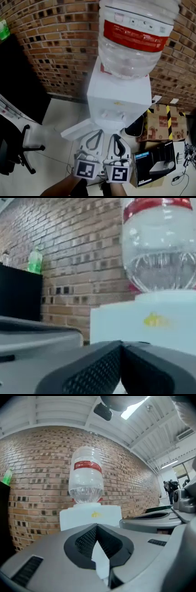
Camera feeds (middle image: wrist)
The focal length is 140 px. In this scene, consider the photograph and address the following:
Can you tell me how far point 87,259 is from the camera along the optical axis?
739 millimetres

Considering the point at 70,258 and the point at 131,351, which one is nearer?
the point at 131,351

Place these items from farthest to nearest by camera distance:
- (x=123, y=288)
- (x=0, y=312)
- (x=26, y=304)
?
(x=26, y=304) > (x=0, y=312) > (x=123, y=288)

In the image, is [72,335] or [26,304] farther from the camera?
[26,304]

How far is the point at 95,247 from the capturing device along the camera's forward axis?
0.712m

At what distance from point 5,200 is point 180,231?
10.763ft

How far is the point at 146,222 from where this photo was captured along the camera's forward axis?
26.1 centimetres

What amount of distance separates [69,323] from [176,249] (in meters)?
0.681

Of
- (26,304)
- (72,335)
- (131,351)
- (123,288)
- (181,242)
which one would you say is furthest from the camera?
(26,304)

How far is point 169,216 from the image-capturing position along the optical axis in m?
0.235

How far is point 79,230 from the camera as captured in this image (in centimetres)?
78.8

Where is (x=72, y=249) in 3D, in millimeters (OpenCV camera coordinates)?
(-161, -278, 809)

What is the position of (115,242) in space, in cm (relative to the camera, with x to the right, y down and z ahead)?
(8.2, -26.7, 64.4)

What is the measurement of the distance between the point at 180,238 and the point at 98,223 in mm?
594

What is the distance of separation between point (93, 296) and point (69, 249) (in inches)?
13.78

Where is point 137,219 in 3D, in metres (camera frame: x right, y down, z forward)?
(0.088, -0.176, 0.277)

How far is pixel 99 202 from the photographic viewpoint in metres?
0.716

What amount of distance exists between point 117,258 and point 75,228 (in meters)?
0.390

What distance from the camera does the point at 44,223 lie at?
103.0 cm

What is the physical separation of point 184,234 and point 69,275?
0.671m

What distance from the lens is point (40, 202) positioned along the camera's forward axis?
1134mm

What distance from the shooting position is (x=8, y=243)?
143.6cm

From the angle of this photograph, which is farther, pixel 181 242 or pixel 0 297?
pixel 0 297
